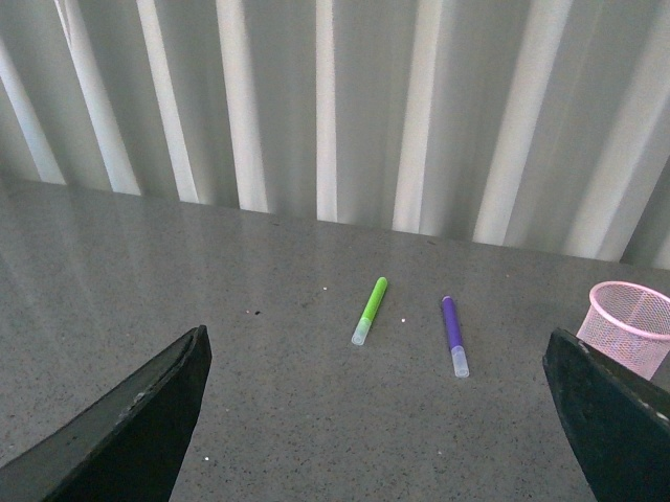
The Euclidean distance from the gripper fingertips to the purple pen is 432 millimeters.
